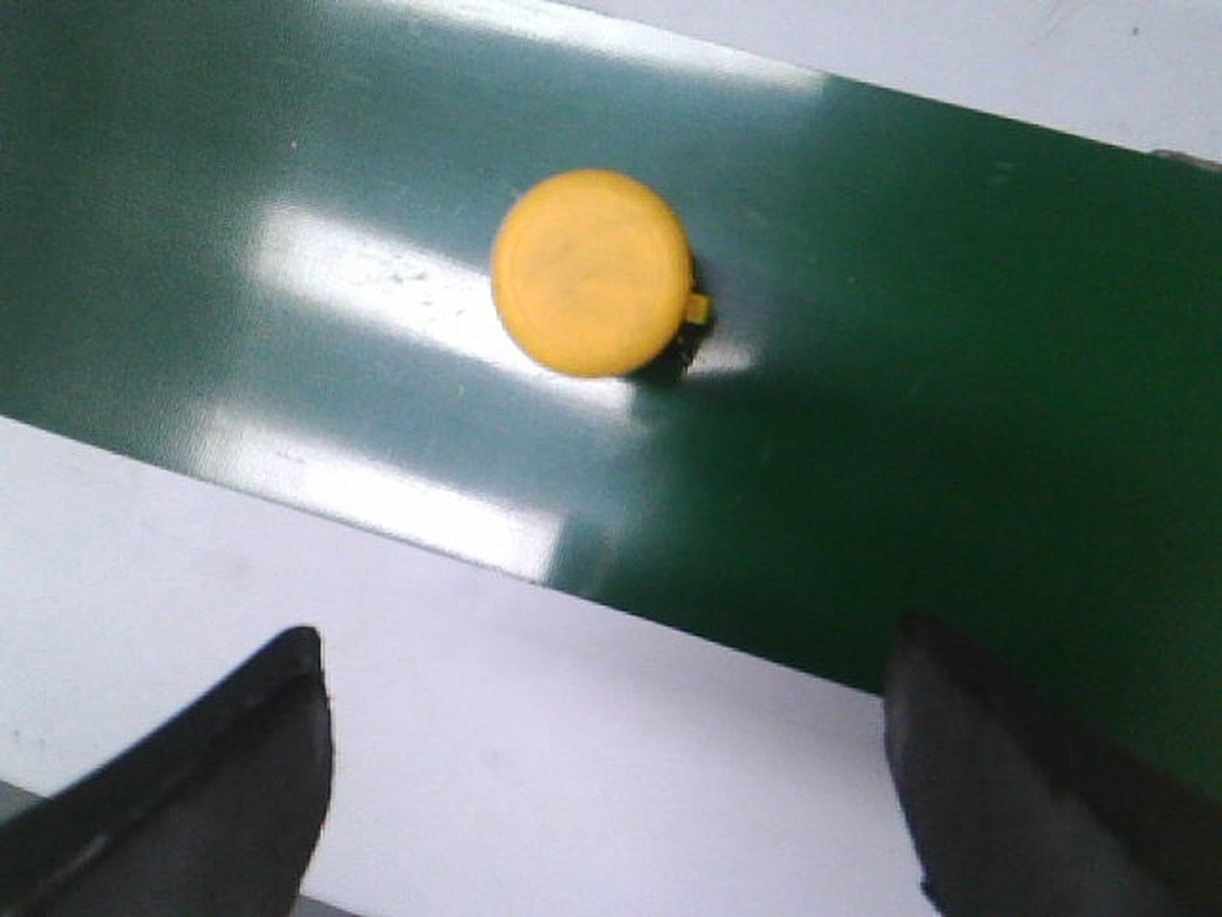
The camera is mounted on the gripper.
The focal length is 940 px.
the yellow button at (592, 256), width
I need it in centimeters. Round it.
around 3 cm
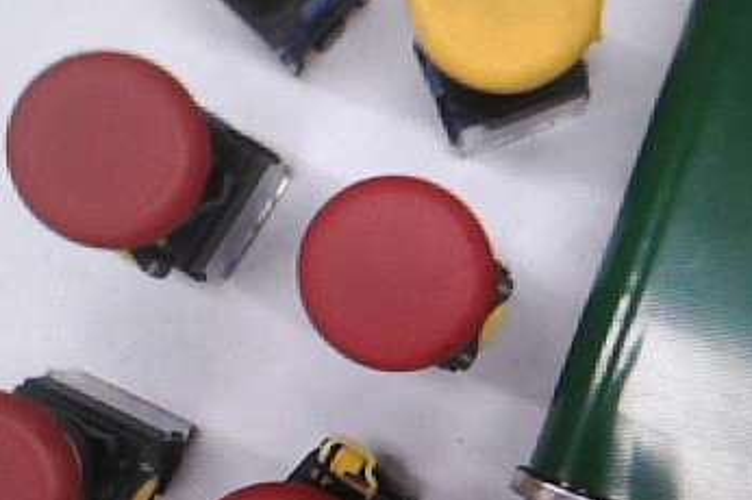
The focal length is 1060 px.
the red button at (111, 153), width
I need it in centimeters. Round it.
around 4 cm
